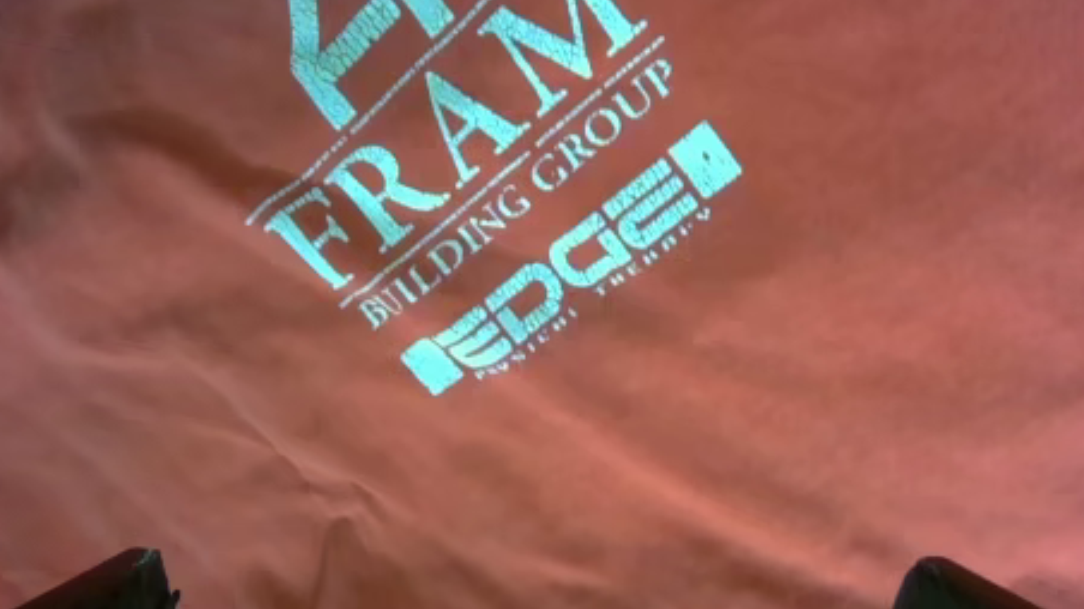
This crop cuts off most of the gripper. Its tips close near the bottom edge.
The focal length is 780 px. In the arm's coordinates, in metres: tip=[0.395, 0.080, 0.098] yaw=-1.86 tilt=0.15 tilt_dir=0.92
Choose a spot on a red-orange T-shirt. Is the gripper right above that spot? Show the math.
Red-orange T-shirt: pixel (552, 262)
Spot straight below the gripper: (597, 296)
Offset right in the picture ≈ -0.011 m
Offset up in the picture ≈ 0.008 m
Picture right, in the arm's axes = (cos(yaw), sin(yaw)) = (cos(-1.86), sin(-1.86)) = (-0.285, -0.958)
Picture up, in the arm's axes = (-sin(yaw), cos(yaw)) = (0.958, -0.285)
Move = offset right × picture right + offset up × picture up = -0.011 × (-0.285, -0.958) + 0.008 × (0.958, -0.285) = (0.011, 0.008) m
Goal = tip + move = (0.395, 0.080) + (0.011, 0.008) = (0.406, 0.088) m
Length of the move = √(0.011² + 0.008²) = 0.014 m
Lined up (within 0.02 m)? 0.014 < 0.02, so yes
